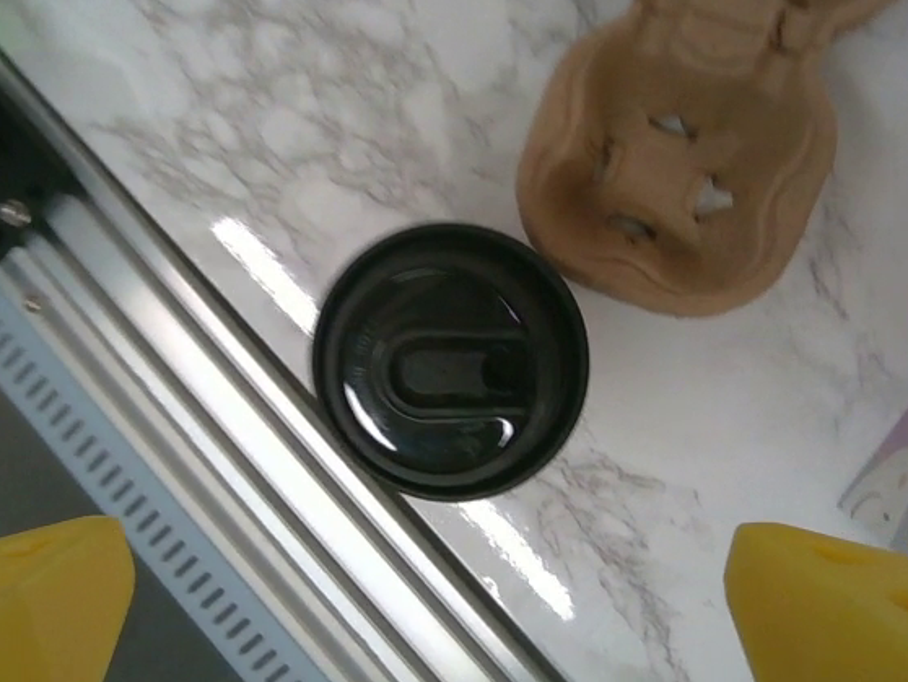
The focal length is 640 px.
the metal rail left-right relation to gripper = Left
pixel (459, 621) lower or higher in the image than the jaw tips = Lower
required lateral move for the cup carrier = Right
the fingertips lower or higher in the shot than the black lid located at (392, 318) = Lower
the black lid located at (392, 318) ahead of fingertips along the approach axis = 10.4 centimetres
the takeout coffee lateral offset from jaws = Right by 0.6 centimetres
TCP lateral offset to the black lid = Left by 1.1 centimetres
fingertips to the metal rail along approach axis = 23.5 centimetres
